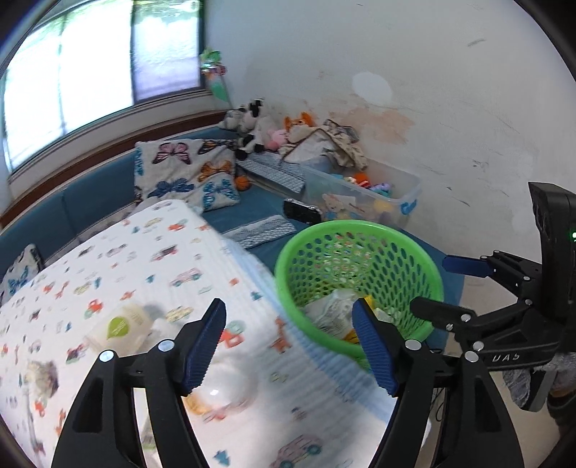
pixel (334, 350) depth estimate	227 millimetres.
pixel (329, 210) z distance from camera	853 millimetres.
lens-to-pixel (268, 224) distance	939 millimetres.
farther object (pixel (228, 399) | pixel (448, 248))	Pixel (448, 248).
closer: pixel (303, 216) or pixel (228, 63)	Pixel (303, 216).
